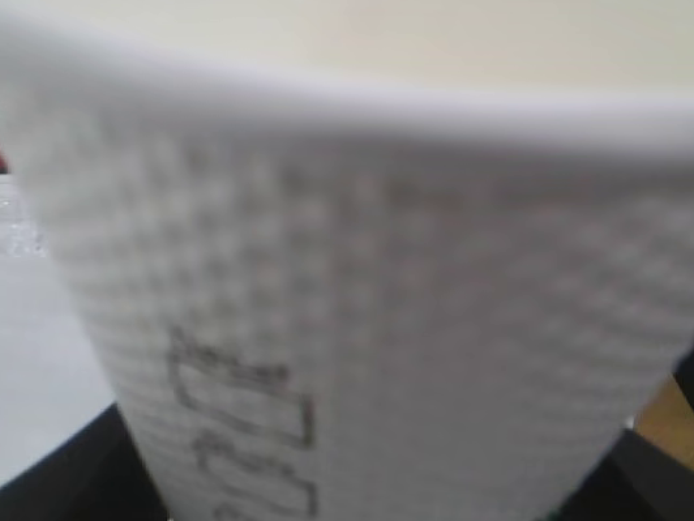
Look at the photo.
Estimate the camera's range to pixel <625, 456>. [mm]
~83 mm
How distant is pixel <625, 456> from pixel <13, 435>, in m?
~0.257 m
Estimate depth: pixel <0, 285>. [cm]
~34.4 cm
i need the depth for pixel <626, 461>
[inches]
~3.2 in
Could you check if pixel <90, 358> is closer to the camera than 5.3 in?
No
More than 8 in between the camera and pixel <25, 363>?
Yes
